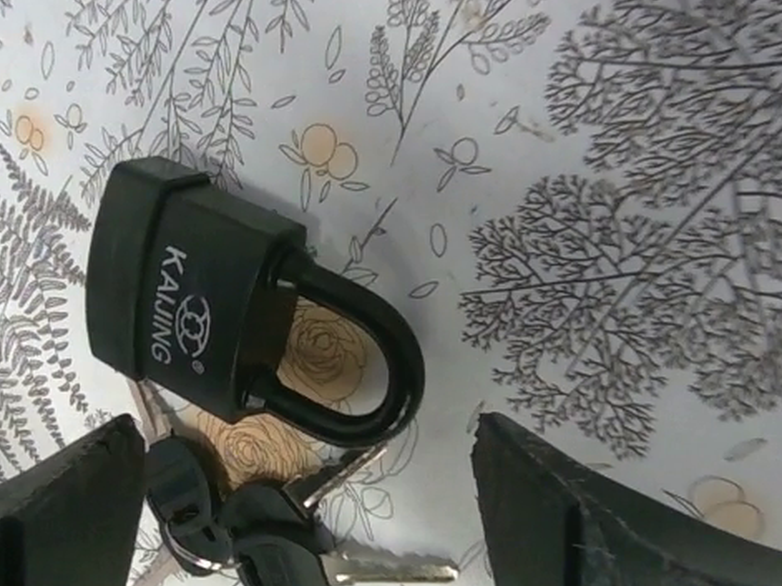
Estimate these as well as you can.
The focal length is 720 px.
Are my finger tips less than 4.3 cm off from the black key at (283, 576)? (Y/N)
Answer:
N.
